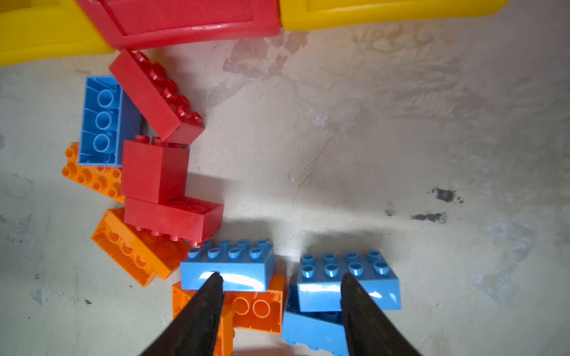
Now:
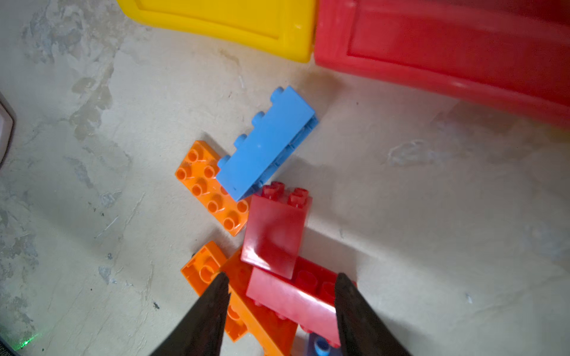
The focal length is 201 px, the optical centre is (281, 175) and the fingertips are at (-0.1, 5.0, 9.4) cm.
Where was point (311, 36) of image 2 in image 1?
[98, 32]
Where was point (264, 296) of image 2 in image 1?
[141, 220]
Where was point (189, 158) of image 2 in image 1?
[68, 156]
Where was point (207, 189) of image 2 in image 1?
[92, 175]
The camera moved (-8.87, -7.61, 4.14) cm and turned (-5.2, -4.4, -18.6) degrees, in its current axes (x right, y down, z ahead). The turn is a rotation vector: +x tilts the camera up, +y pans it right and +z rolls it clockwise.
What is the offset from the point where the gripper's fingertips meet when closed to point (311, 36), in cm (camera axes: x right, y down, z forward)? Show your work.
Same point in image 1: (98, 32)
Lens distortion: small
With the camera's turn undone = (98, 32) rotated by (5.2, 4.4, 18.6) degrees = (168, -39)
Shift in x = 168 - 311 = -143 px
Pixels from centre = 168 - 281 = -113 px
Depth = (focal length * move right - pixels from centre * move ahead) / shift = (201 * (-8.87) - (-113) * 4.14) / (-143) = (-1782.87 - (-467.82)) / (-143) = -1315.05 / (-143) = 9.2 cm
Right of the camera ≈ 1.4 cm
Down from the camera ≈ -5.9 cm
From the fingertips = (right, down, depth) - fingertips = (1.4, -5.9, 9.2) - (-0.1, 5.0, 9.4) = (1.5, -10.9, -0.2) cm
Between the fingers? no
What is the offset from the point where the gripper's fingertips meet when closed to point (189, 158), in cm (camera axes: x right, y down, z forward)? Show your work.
Same point in image 1: (68, 156)
Lens distortion: small
With the camera's turn undone = (68, 156) rotated by (5.2, 4.4, 18.6) degrees = (112, 78)
Shift in y = 78 - 158 = -80 px
Pixels from centre = 78 - 175 = -97 px
Depth = (focal length * move down - pixels from centre * move ahead) / shift = (201 * (-7.61) - (-97) * 4.14) / (-80) = (-1529.61 - (-401.58)) / (-80) = -1128.03 / (-80) = 14.1 cm
Right of the camera = (x - centre x) * depth / focal length = (189 - 281) * 14.1 / 201 = -6.5 cm
Down from the camera = (y - centre y) * depth / focal length = (158 - 175) * 14.1 / 201 = -1.2 cm
From the fingertips = (right, down, depth) - fingertips = (-6.5, -1.2, 14.1) - (-0.1, 5.0, 9.4) = (-6.4, -6.2, 4.7) cm
Between the fingers? no
